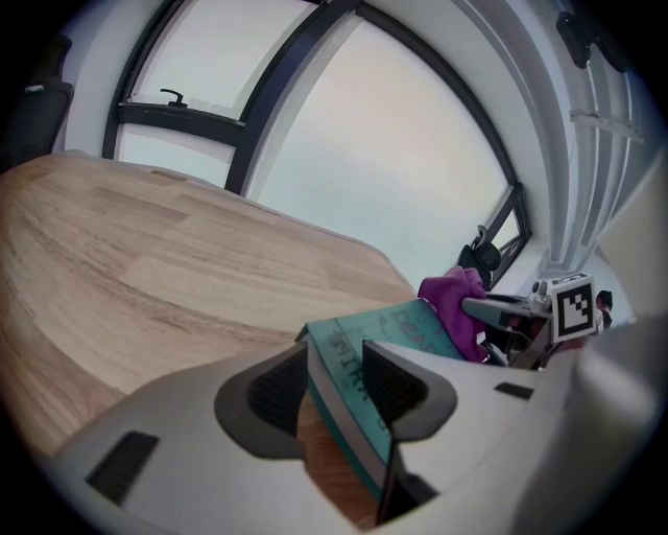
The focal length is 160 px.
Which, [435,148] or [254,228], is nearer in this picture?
[254,228]

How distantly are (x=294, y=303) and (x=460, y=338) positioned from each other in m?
0.242

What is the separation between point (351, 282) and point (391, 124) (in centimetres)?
79.9

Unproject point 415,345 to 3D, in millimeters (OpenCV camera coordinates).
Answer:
(90, 88, 152)

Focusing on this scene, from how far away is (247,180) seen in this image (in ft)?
1.911

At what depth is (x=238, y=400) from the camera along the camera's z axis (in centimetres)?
4.4

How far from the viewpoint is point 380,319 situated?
0.158 m

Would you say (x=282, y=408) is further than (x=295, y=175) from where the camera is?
No

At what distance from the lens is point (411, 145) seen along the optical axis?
0.634 meters

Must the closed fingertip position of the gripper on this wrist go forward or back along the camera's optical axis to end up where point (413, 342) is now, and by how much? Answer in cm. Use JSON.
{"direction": "forward", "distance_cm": 4.5}

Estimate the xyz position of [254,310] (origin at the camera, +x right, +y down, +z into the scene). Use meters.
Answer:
(-0.076, 0.043, 0.137)

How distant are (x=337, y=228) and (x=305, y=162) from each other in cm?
37.0

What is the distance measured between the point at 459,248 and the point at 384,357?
1386mm

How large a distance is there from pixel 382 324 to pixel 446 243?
3.851 feet

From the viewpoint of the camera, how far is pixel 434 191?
784mm

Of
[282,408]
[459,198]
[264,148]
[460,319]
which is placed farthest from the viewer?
[459,198]

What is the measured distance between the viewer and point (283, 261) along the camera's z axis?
22.1 cm

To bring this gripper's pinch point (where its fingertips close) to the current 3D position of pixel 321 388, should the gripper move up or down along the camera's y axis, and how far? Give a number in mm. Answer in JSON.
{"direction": "down", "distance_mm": 41}

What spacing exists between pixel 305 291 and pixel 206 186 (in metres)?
0.358

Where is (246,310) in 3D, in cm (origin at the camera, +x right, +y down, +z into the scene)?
(-8.1, 4.2, 13.2)

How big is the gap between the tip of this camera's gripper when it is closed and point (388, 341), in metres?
0.062

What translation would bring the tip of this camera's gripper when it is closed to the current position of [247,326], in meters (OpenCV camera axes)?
(-0.082, -0.001, 0.011)

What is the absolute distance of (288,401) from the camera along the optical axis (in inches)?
3.08

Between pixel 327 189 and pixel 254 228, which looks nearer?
pixel 254 228

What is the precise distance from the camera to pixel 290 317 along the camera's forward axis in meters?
0.153

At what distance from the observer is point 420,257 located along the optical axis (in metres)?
1.044

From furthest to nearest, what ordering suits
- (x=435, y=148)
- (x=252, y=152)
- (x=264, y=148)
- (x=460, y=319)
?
(x=435, y=148), (x=264, y=148), (x=252, y=152), (x=460, y=319)
